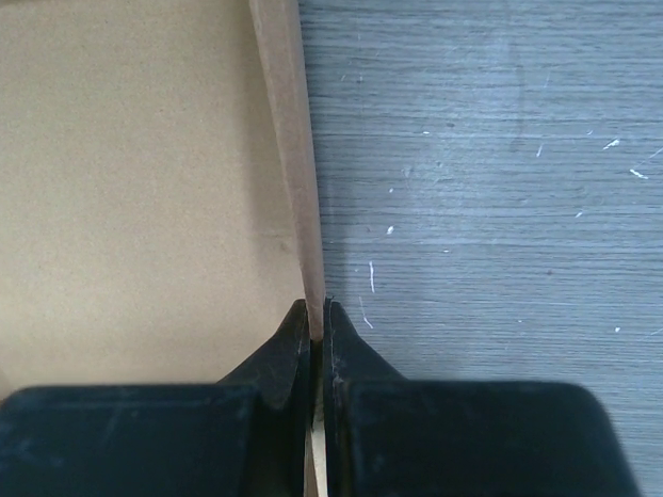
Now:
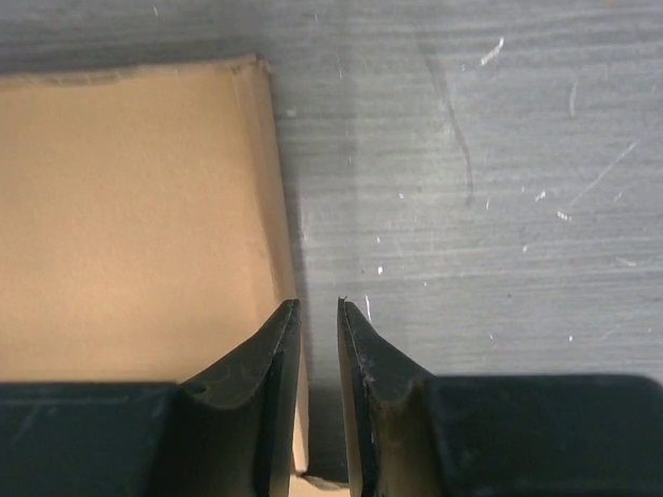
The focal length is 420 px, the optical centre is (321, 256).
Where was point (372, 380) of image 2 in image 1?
on the gripper
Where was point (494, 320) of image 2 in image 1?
[526, 301]
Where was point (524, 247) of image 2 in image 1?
[579, 213]
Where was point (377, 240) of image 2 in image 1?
[390, 190]
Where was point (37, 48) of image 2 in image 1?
out of view
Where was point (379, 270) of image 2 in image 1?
[390, 230]
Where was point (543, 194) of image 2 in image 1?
[615, 142]
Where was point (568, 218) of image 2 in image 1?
[643, 176]
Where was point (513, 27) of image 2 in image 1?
out of view
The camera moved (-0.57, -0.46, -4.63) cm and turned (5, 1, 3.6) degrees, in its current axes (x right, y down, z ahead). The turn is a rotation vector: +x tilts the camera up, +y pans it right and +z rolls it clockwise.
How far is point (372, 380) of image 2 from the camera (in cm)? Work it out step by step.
Match in image 1: it moves with the camera, so can't triangulate
Depth by eye ≈ 7.8 cm
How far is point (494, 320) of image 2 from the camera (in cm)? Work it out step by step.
Match in image 1: (526, 301)
Lens distortion: small
Corrected for the turn = (526, 301) rotated by (-5, -1, -3.6) degrees = (523, 325)
Shift in x = 523 − 494 = 29 px
Pixels from centre = 523 − 321 = 202 px
Depth = (focal length × move right − pixels from centre × move ahead) ÷ shift = (420 × (-0.57) − 202 × (-4.63)) ÷ 29 = (-239.4 − (-935.26)) ÷ 29 = 695.86 ÷ 29 = 24.0 cm
